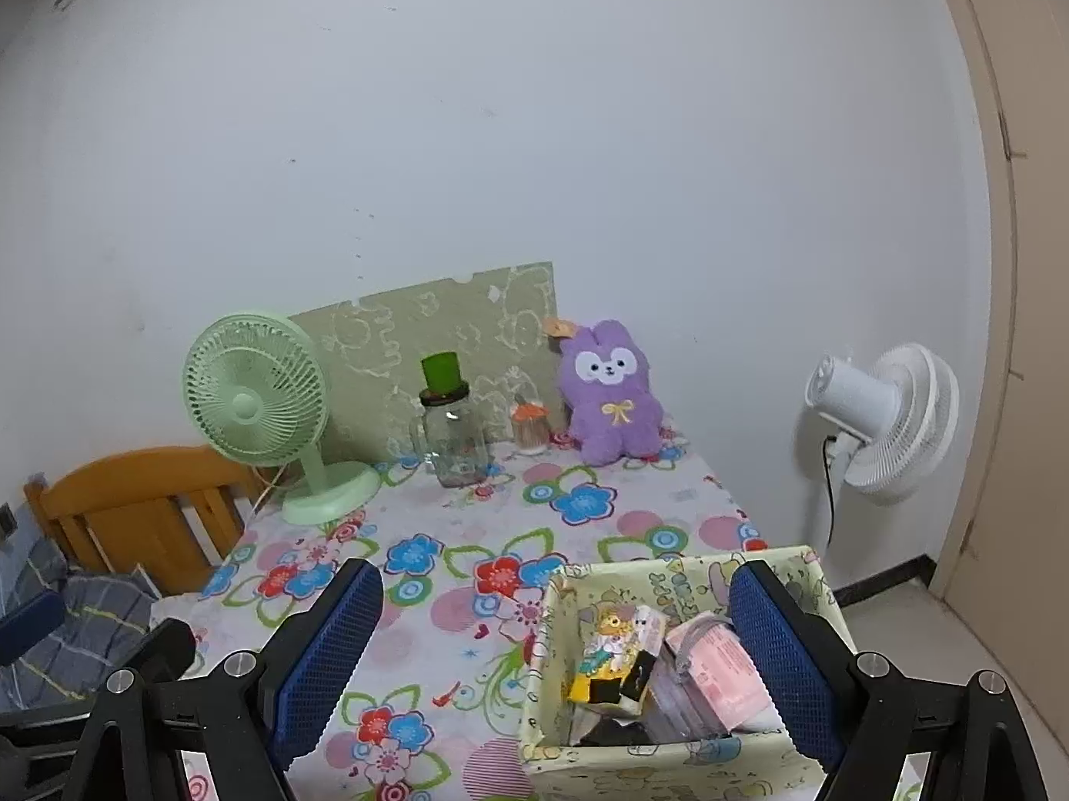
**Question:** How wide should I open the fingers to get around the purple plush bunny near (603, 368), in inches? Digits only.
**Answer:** 4.7

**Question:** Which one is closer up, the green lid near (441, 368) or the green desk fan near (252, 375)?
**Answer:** green desk fan

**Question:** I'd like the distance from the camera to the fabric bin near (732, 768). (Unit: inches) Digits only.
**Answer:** 7.6

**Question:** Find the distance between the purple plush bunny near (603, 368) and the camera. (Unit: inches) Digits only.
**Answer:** 26.7

